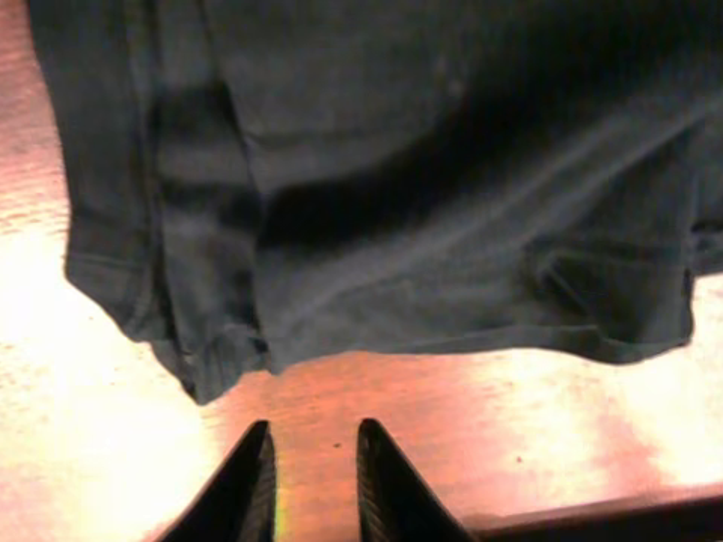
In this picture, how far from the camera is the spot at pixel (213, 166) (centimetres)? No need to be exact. 11
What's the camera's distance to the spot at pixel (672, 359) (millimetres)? 194
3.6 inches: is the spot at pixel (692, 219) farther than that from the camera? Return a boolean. True
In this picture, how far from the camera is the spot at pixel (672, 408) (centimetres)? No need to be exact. 22
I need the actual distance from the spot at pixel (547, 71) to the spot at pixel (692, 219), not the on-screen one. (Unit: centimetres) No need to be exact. 6
